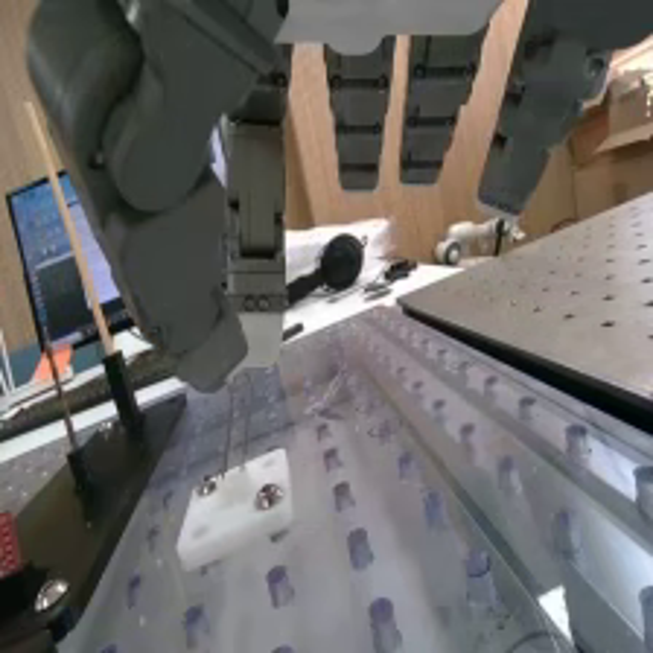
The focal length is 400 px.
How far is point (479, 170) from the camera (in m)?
2.88
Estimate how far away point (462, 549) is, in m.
0.10
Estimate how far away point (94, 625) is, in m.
0.12
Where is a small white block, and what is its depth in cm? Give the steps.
Pixel: (234, 514)
Opposite edges: (181, 531), (289, 487)
Size in the image = √((289 - 181)² + (531 - 487)²) = 117 px
True size ≈ 4.0 cm
Depth = focal length × true size / size in the image = 400 × 4.0 / 117 = 13.7 cm
